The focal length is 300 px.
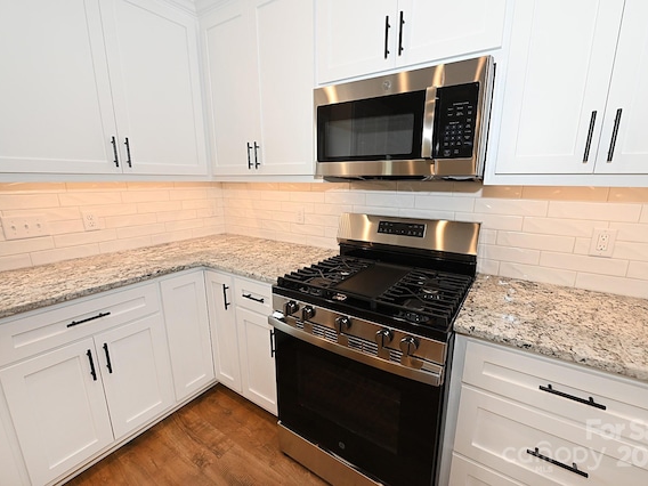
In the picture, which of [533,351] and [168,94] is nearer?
[533,351]

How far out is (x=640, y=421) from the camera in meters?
0.81

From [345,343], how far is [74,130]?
163cm

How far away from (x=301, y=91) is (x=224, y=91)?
0.63 m

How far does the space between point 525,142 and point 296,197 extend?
1400mm

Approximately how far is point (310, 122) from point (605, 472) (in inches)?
69.6

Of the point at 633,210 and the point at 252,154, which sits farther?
the point at 252,154

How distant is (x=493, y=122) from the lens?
1108 mm

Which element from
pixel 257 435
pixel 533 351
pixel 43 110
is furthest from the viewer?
pixel 257 435

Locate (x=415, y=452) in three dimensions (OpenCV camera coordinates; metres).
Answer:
(0.34, 0.78, 1.09)

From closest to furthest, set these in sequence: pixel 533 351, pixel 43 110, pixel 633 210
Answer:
pixel 533 351 → pixel 633 210 → pixel 43 110

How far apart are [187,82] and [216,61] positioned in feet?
0.74

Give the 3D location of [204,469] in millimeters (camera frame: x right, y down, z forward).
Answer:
(-604, 1158, 1559)

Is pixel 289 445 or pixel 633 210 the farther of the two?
pixel 289 445

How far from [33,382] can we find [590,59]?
241 cm

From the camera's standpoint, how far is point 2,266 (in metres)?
1.61

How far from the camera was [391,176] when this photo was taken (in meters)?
1.28

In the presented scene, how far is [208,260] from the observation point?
72.2 inches

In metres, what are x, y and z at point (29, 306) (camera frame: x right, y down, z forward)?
(-1.16, 0.25, 1.24)

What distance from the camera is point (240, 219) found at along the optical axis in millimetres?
2496

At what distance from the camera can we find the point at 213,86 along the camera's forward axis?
6.35 feet

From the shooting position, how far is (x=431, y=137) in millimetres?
1138

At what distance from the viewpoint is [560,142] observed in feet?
3.30
